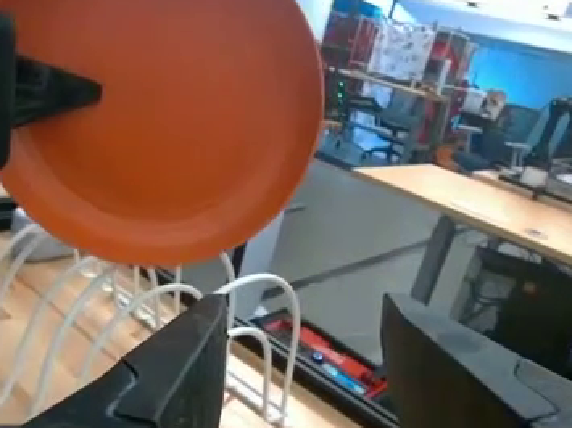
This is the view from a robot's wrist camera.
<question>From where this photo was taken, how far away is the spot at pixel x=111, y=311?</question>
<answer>23.5 inches</answer>
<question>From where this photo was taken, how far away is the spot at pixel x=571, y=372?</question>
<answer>87.5 inches</answer>
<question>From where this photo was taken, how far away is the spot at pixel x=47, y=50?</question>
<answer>11.3 inches</answer>
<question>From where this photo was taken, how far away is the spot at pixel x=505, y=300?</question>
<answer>85.3 inches</answer>
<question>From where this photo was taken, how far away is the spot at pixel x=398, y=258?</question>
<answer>138.7 inches</answer>
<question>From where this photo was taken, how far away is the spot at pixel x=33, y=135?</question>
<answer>11.5 inches</answer>
